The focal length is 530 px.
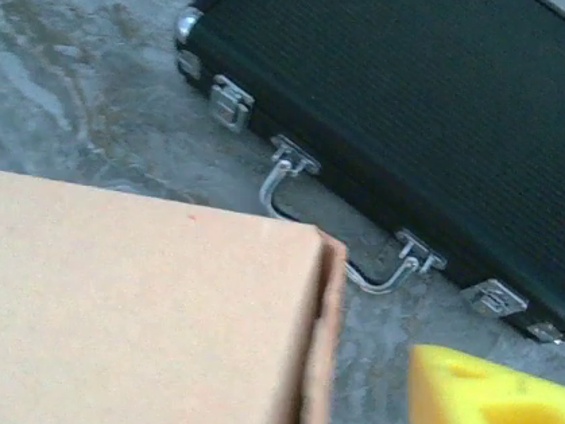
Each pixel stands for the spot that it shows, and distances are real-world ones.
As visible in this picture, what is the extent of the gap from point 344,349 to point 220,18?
20.6cm

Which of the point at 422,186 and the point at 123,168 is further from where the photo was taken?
the point at 123,168

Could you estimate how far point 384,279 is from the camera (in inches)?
13.10

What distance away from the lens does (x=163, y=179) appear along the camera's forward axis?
331 mm

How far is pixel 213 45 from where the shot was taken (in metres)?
0.295

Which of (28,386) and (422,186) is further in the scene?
(422,186)

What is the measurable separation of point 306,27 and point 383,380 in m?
0.214

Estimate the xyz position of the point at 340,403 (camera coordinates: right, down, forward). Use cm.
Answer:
(3.3, 10.9, 30.5)

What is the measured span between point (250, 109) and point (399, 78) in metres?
0.091

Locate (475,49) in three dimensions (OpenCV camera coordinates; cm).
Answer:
(12.4, -10.5, 32.3)

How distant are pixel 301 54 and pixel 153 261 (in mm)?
252

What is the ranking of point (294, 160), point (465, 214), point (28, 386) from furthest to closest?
point (294, 160), point (465, 214), point (28, 386)

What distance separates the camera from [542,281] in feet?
0.915

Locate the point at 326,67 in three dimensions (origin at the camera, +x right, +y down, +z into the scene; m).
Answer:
(0.026, -0.083, 0.299)

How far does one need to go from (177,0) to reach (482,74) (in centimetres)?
21.9

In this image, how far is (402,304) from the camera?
33.0 centimetres

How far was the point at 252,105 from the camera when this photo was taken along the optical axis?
30.7 cm

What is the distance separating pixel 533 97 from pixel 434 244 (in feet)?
0.382

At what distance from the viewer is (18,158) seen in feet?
1.049

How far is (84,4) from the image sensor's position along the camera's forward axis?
0.361m

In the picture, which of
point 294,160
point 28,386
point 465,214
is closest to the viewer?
point 28,386

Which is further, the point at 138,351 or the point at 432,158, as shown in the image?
the point at 432,158

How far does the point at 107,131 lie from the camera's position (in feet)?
1.097
